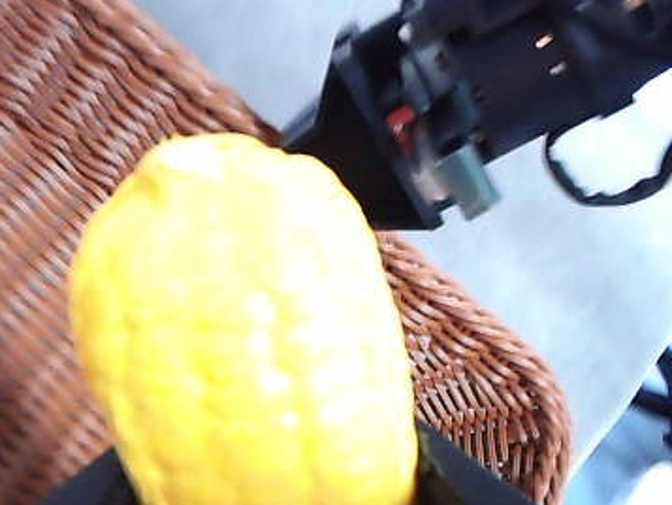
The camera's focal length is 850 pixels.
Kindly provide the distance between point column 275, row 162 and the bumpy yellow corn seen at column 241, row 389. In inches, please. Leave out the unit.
1.0
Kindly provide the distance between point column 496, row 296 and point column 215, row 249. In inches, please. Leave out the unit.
18.2
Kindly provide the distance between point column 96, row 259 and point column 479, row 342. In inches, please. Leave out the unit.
10.9
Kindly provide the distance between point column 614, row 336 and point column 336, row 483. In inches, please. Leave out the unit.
20.2
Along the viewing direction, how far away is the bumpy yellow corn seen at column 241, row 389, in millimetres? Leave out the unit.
91
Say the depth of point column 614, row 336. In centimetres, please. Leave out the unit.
57.6
